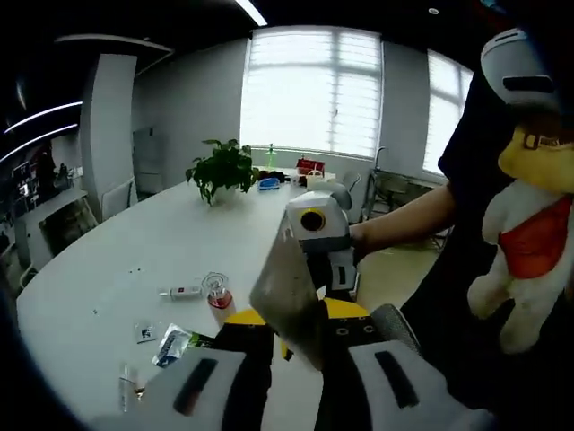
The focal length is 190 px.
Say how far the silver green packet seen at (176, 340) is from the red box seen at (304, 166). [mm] Around 1314 millimetres.
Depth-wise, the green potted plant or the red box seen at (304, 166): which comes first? The green potted plant.
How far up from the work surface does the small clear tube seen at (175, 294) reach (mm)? Around 32 millimetres.
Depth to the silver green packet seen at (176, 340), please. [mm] Around 284 millimetres.
